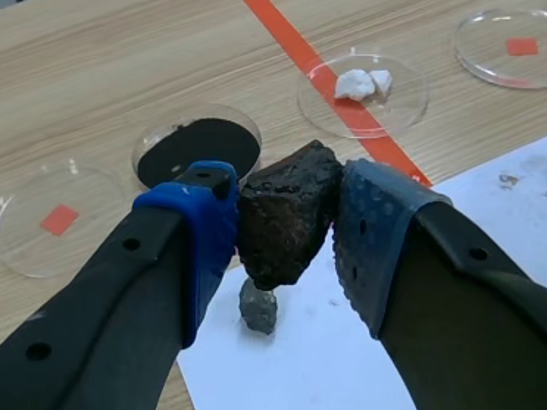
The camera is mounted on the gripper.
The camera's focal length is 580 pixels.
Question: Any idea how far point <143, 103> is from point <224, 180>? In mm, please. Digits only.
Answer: 324

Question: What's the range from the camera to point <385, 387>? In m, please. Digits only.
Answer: 0.288

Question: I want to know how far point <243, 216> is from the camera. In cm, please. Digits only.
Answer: 13.9

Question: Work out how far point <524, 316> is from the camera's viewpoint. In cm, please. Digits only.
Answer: 8.5

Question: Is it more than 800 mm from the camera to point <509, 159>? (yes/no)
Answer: No.

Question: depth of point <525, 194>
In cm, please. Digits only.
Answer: 35.6

